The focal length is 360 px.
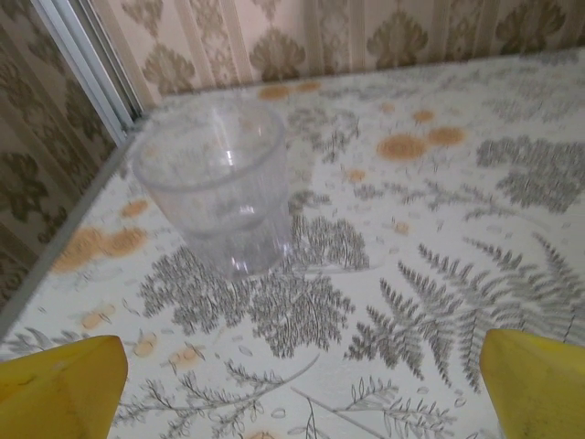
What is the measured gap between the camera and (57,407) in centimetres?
7.4

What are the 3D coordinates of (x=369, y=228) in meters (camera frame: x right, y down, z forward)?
(0.052, 0.006, 0.252)

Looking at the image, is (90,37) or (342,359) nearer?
(342,359)

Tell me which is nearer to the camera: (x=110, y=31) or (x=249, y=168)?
(x=249, y=168)

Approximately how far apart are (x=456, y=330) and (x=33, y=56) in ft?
1.51

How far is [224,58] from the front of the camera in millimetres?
439

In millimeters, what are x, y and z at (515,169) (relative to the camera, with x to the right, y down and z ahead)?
(168, -39, 270)

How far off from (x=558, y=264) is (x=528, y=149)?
0.380 feet

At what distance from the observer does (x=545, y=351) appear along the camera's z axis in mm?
73

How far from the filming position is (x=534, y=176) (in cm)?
26.2

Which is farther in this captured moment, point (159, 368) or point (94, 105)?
point (94, 105)

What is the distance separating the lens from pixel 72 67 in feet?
1.36

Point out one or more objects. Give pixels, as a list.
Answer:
- clear cup (215, 187)

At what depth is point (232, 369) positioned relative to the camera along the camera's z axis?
196 mm

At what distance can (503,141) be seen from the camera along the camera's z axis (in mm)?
296

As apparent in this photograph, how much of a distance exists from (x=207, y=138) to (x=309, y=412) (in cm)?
16.9

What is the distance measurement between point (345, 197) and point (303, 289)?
3.46 inches

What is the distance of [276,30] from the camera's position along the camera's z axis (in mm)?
411
